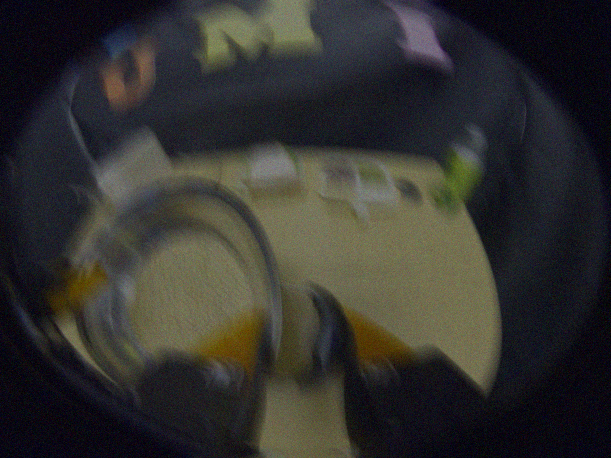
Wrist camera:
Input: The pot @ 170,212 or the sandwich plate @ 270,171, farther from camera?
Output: The sandwich plate.
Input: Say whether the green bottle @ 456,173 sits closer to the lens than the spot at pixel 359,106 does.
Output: Yes.
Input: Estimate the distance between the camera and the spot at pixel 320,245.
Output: 347 millimeters.
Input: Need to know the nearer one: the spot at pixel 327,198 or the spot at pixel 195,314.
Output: The spot at pixel 195,314.
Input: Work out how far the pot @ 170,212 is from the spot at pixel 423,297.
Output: 378 millimeters.
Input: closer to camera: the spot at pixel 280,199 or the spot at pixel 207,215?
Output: The spot at pixel 207,215.
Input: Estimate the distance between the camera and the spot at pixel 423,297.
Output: 268 millimeters.
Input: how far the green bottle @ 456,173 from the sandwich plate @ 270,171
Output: 379 millimeters.
